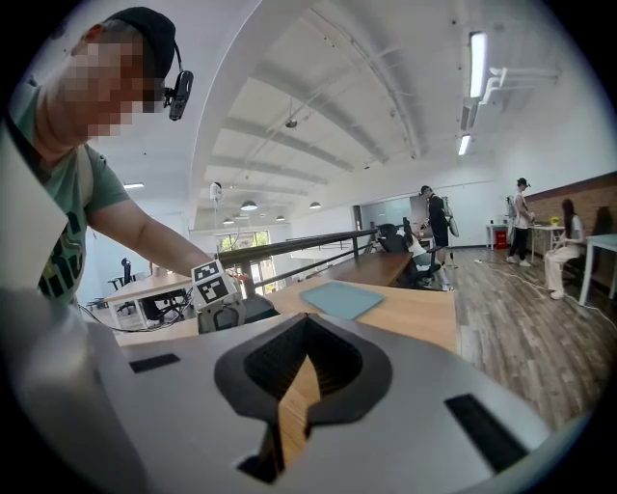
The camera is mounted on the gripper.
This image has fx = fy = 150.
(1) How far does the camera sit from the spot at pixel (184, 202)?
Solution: The depth is 377.9 centimeters.
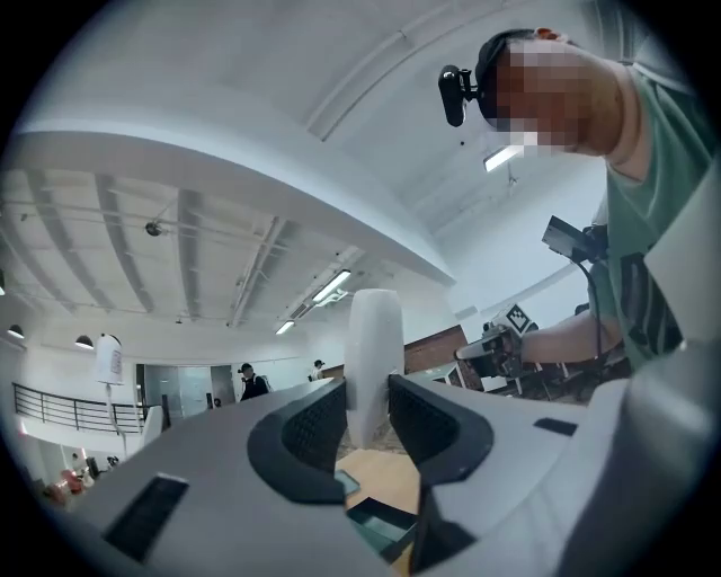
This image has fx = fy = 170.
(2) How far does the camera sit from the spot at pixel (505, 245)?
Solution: The depth is 238.3 centimeters.
